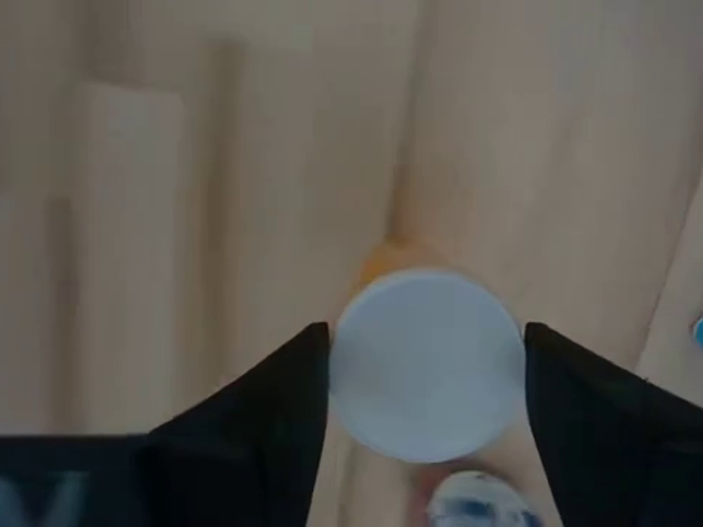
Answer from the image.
| pixel (x=75, y=185) observed depth (millimetres) | 214 |
| pixel (x=303, y=436) observed depth (millimetres) | 80 |
| pixel (x=217, y=144) observed depth (millimetres) | 208 |
